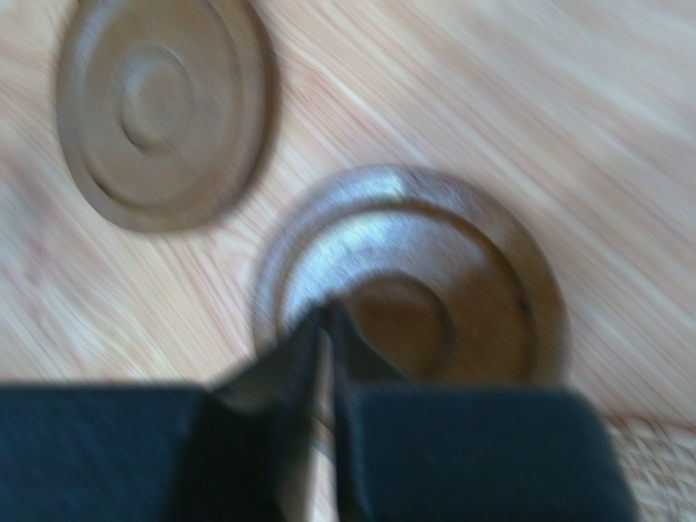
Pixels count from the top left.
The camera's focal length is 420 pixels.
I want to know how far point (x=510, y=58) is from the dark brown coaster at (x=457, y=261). roughly 6.4 cm
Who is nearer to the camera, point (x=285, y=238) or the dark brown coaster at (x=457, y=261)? the dark brown coaster at (x=457, y=261)
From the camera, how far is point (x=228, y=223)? roughly 17.3 cm
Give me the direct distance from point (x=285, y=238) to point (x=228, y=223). roughly 3.3 cm
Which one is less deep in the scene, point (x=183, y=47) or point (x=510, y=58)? point (x=510, y=58)
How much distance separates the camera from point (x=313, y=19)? roughly 14.8 cm
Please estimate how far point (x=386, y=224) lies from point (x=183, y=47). roughly 10.5 cm
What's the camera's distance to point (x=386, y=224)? roughly 13.9 cm
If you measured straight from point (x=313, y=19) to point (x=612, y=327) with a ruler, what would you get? roughly 14.1 cm
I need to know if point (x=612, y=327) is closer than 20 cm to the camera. yes
